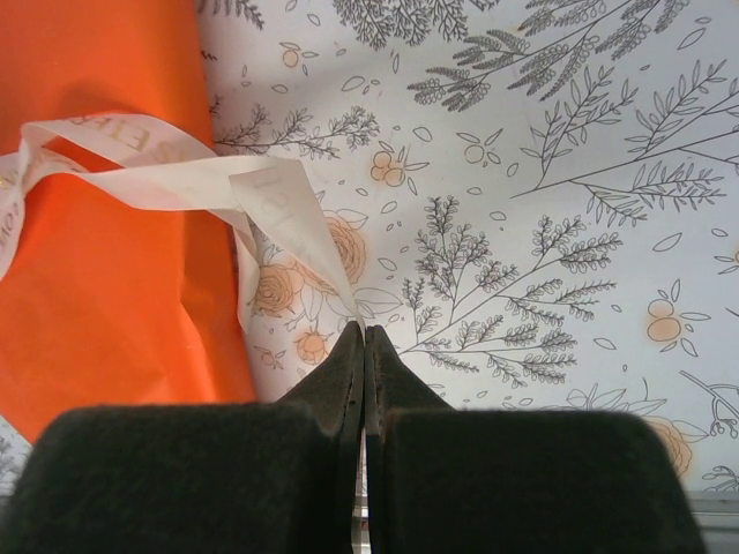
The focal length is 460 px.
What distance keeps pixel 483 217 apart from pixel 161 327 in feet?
0.527

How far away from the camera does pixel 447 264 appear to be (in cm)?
21.5

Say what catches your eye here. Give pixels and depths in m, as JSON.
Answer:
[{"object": "tablecloth", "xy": [554, 231], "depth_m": 0.197}]

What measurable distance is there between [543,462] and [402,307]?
0.646 ft

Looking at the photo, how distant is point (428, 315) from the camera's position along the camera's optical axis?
226mm

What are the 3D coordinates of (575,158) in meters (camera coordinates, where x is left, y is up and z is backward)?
(-0.084, 0.048, -0.186)

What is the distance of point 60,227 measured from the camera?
0.220 metres

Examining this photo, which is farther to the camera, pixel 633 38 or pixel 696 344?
pixel 696 344

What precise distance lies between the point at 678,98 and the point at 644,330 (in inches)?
3.78

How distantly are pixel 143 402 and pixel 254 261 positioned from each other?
0.096m

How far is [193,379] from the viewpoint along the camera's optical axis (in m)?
0.223

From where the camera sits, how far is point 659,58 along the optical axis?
16.8 cm

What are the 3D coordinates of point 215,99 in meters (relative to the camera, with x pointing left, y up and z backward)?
(0.077, 0.087, -0.223)

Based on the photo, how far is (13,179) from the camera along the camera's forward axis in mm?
202

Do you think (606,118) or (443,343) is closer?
(606,118)

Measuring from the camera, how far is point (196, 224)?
0.206 metres

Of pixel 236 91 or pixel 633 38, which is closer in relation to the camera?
pixel 633 38

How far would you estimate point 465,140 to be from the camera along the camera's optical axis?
196 millimetres
